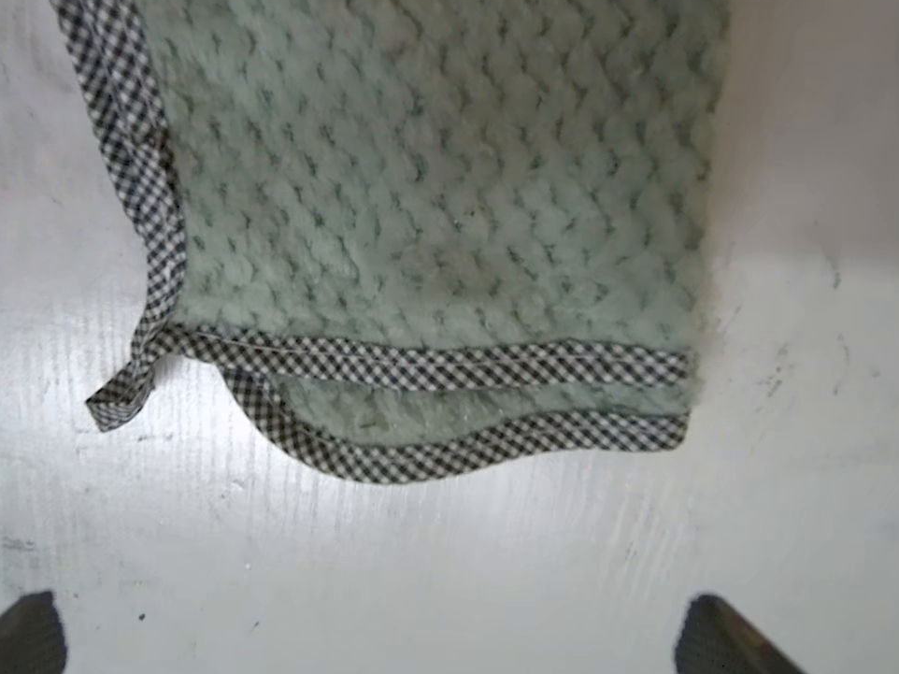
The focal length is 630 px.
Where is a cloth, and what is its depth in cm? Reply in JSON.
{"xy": [396, 30], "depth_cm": 11.8}
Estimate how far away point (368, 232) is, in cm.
13.3
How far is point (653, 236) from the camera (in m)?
0.129
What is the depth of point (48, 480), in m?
0.185
